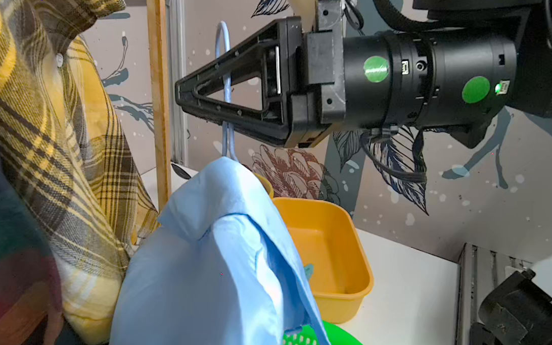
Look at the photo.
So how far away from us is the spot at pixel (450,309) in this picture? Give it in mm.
571
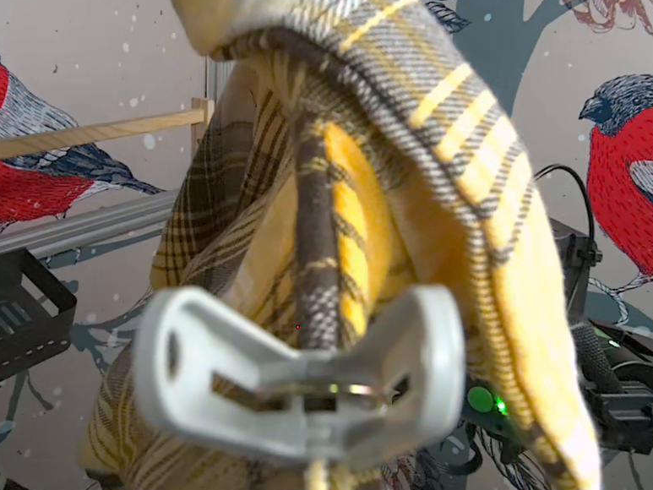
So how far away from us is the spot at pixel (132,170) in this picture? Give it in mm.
912
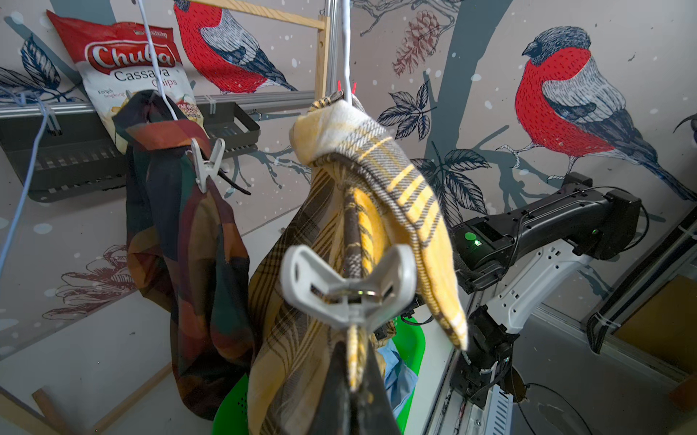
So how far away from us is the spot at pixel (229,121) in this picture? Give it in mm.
651
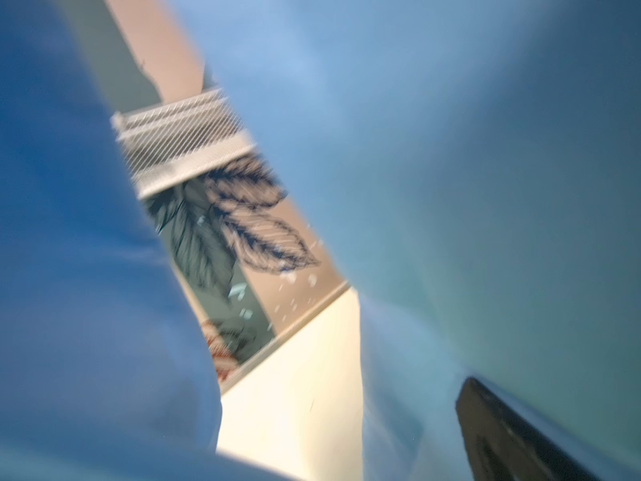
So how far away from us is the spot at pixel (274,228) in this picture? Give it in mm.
467
